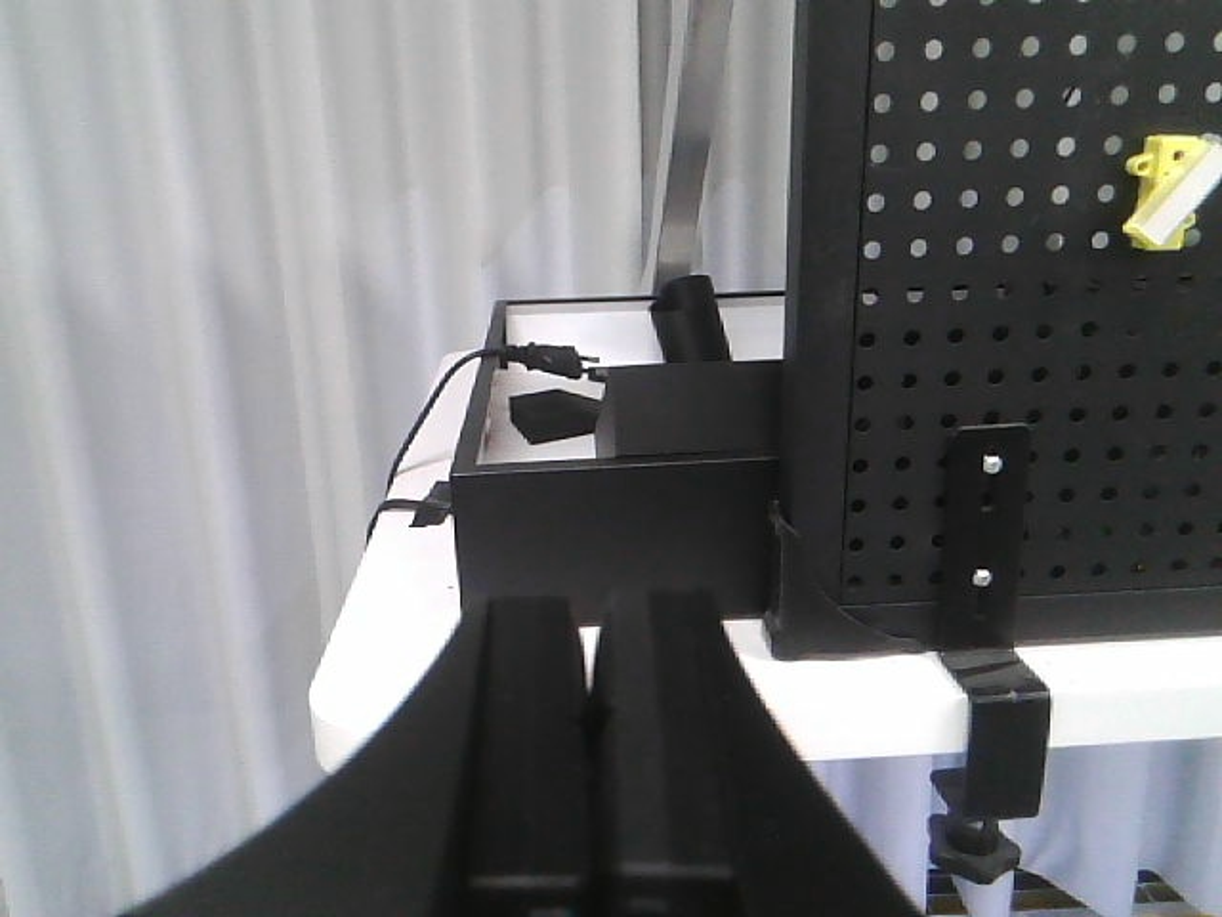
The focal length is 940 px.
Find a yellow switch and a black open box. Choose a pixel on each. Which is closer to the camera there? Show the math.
Yellow switch: pixel (1169, 188), depth ≈ 31.2 cm
Black open box: pixel (611, 469), depth ≈ 38.0 cm
Compare the depths: 31.2 < 38.0
Answer: yellow switch
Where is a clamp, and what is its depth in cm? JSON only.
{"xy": [995, 669], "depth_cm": 35.9}
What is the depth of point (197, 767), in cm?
124.8
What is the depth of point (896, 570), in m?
0.363
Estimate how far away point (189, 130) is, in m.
0.993
